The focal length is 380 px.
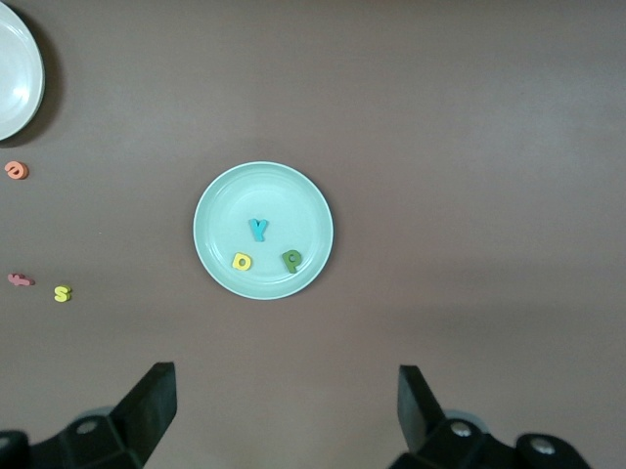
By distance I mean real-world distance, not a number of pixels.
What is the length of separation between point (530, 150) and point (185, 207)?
0.51 metres

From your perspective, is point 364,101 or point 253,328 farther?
point 253,328

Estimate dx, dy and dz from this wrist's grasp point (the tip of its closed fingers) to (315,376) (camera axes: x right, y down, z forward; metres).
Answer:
(0.011, 0.164, 0.436)

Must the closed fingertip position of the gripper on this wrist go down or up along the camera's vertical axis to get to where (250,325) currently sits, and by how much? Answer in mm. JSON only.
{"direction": "down", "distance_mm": 80}

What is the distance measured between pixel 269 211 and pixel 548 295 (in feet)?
1.45

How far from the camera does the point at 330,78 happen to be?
0.53 meters

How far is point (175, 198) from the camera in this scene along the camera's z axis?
560 millimetres

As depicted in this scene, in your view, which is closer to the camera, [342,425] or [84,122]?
[84,122]

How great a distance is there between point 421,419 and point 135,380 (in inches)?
24.21

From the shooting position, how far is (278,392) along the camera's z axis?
0.60 meters

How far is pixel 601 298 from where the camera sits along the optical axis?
1.872 ft

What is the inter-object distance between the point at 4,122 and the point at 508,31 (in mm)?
718

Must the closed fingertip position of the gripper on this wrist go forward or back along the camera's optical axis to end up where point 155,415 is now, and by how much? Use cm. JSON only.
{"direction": "back", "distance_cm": 3.4}

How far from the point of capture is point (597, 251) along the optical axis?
0.56m

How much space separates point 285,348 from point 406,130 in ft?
1.23

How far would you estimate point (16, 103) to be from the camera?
0.53 m

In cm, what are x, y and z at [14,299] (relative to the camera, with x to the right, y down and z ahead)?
(-47.4, 10.0, 59.0)

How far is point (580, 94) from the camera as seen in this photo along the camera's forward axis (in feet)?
1.73

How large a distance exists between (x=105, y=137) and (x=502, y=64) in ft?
1.89

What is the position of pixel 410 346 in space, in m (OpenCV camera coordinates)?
(0.148, 0.172, 0.588)

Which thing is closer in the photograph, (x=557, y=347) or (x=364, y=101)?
(x=364, y=101)

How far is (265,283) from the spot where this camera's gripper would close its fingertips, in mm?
410

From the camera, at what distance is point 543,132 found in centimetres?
53.5

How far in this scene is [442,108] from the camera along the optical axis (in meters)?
0.53

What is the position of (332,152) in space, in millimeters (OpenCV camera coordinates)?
(24, -120, 545)
